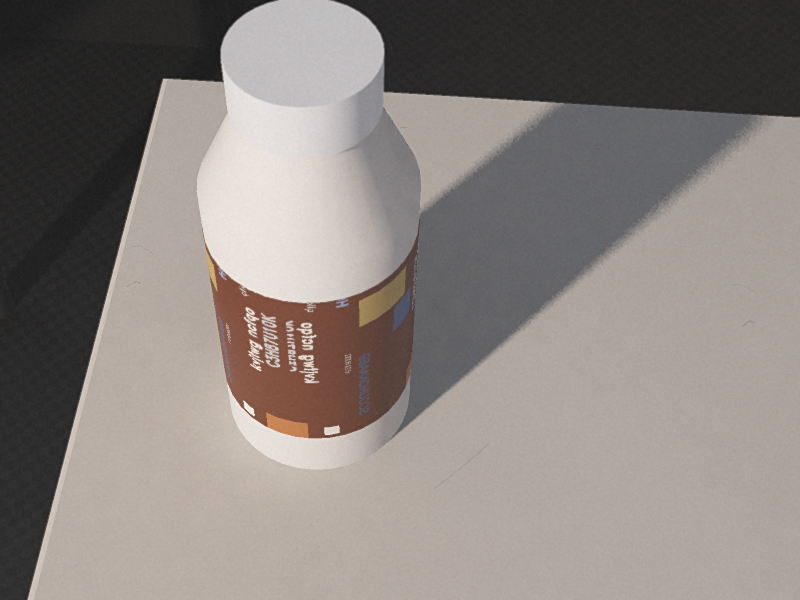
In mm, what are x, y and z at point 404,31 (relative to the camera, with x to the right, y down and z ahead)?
(5, -293, 1350)

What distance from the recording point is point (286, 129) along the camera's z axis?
223 mm

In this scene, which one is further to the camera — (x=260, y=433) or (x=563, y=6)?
(x=563, y=6)

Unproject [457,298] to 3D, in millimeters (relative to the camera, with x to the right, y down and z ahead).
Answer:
(16, 0, 338)

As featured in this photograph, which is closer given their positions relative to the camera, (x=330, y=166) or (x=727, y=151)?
(x=330, y=166)

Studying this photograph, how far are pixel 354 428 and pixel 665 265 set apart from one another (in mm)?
109

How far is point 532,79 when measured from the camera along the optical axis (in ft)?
4.29

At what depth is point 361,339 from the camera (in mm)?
266

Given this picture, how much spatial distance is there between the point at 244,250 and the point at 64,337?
89.2cm

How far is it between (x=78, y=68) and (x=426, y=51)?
0.37m

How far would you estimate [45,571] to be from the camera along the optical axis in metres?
0.29

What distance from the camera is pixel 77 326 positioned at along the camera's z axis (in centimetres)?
110.1

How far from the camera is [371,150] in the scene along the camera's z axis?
0.778 ft

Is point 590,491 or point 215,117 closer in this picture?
point 590,491

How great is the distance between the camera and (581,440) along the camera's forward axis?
0.31 metres

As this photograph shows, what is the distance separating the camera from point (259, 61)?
0.740ft

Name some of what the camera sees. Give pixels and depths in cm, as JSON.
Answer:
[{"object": "bottle", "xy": [311, 236], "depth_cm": 23.9}]

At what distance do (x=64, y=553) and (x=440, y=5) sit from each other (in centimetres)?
116.1
